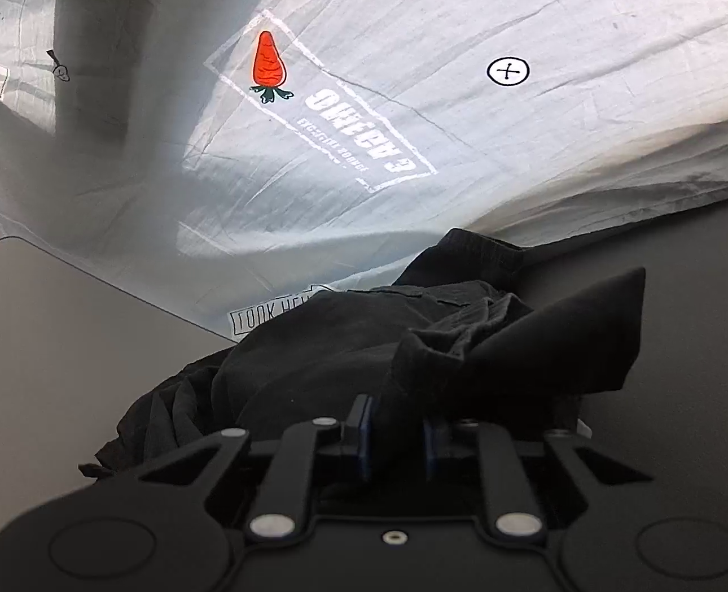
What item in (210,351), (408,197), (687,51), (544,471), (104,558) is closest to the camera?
(104,558)

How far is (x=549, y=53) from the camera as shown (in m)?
0.233

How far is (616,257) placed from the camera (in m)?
0.335

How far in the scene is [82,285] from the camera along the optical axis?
434mm

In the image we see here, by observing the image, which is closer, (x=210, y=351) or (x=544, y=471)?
(x=544, y=471)

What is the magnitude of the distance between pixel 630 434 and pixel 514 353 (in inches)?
9.16

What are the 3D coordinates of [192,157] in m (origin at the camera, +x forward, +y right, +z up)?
(0.411, -0.187, 0.148)

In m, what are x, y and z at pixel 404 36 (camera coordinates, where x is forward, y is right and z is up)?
(0.250, 0.024, 0.179)

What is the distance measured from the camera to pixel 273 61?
0.288 m

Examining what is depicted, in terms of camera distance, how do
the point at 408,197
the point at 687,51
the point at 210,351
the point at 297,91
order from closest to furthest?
the point at 687,51
the point at 297,91
the point at 408,197
the point at 210,351

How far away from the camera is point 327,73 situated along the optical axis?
29.4 centimetres

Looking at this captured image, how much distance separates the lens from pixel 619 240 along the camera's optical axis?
33.9 cm

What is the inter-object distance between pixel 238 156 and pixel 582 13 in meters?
0.336

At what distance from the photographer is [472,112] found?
11.95 inches

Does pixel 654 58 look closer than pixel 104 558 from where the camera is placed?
No

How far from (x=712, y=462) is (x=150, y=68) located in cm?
53.7

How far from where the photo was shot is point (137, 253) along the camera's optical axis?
46.7cm

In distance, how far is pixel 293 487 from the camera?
68mm

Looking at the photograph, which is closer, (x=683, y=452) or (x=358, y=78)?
(x=683, y=452)

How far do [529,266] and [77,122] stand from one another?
0.550 meters

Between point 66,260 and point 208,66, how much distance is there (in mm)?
312

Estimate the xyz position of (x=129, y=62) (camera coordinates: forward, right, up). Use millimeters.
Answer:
(300, -220, 212)

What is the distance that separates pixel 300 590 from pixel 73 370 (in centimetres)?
49.4
